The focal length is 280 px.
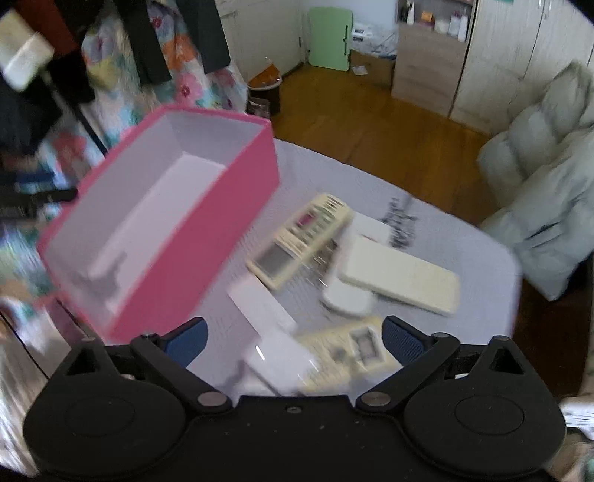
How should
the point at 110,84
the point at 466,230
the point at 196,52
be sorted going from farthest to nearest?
1. the point at 196,52
2. the point at 110,84
3. the point at 466,230

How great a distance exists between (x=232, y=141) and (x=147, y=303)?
24.1 cm

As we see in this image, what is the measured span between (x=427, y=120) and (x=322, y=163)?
165.2 centimetres

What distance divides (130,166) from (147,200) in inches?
2.51

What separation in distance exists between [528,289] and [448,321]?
3.153 feet

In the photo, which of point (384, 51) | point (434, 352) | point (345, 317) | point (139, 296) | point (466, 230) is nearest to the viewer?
point (434, 352)

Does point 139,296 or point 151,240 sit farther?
point 151,240

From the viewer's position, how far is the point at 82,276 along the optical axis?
1.072 feet

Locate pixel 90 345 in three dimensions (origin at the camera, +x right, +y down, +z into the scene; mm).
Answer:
(-68, 29, 70)

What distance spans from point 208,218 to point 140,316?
4.60 inches

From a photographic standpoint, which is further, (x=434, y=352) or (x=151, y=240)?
(x=151, y=240)

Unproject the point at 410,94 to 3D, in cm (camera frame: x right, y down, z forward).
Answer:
(82.9, -117.8, 159.5)

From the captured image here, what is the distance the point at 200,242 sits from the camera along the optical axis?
270 millimetres

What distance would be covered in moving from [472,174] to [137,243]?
1646mm

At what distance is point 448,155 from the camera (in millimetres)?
1387

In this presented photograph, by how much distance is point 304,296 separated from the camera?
30.0cm

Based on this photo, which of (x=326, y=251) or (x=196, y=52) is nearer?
(x=326, y=251)

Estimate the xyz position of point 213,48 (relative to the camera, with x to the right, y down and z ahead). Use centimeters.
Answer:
(-26.6, -69.5, 68.8)

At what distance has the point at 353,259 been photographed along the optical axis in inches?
11.13

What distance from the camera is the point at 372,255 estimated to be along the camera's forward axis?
0.285 meters

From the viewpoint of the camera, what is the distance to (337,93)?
5.733 ft

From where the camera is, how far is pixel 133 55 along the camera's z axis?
25.74 inches

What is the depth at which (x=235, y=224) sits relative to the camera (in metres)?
0.319
